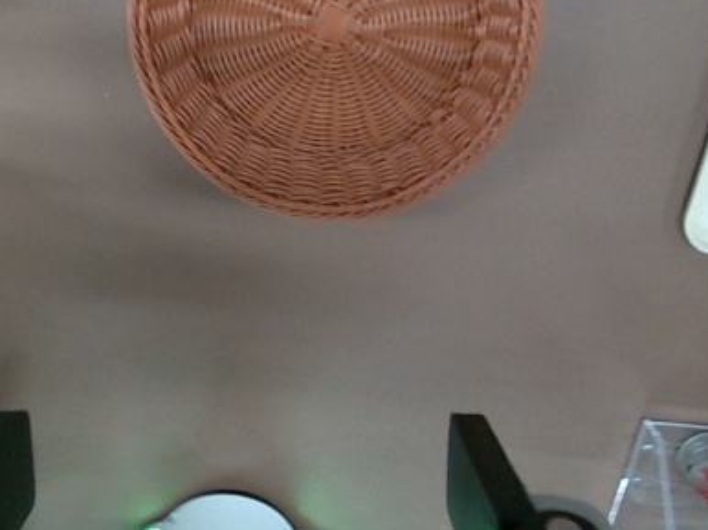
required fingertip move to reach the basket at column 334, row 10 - right: 42mm; up: 129mm; forward: 406mm
